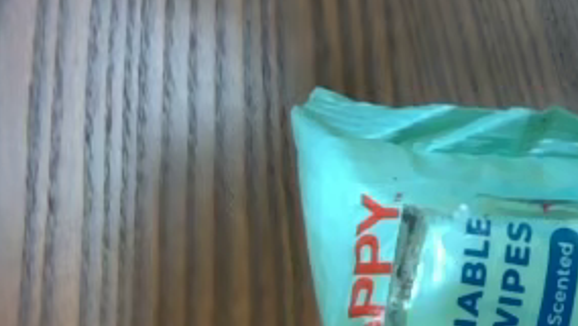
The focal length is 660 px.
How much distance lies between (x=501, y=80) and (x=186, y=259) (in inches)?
3.19

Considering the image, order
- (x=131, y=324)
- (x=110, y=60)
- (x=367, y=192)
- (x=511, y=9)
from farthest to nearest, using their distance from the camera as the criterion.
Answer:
(x=110, y=60)
(x=131, y=324)
(x=511, y=9)
(x=367, y=192)

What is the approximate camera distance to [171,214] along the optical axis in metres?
0.161

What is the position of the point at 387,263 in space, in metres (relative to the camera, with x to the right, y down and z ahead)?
(0.012, 0.012, 0.078)

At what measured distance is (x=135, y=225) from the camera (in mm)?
164

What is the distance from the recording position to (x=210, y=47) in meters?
0.167

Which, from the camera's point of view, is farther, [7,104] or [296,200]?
[7,104]

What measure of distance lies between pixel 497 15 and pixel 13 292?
134mm

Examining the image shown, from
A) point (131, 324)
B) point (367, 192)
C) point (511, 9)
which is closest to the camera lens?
point (367, 192)

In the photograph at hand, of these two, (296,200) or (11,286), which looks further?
(11,286)

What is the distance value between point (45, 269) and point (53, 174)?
24mm

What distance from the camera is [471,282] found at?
0.074m

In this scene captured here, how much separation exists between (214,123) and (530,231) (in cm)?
10.0

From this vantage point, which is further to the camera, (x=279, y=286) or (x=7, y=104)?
(x=7, y=104)

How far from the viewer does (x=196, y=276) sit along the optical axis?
0.154m

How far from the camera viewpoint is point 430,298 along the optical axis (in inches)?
2.97

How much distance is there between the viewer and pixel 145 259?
0.161 metres

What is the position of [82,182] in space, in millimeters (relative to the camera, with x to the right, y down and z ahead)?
(-50, 5, 174)

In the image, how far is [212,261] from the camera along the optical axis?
0.501ft

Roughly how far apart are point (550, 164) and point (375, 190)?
0.026 meters

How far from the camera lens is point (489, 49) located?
0.137 metres

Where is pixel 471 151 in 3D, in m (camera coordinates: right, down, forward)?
(0.026, -0.002, 0.092)

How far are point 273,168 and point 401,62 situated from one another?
37 millimetres
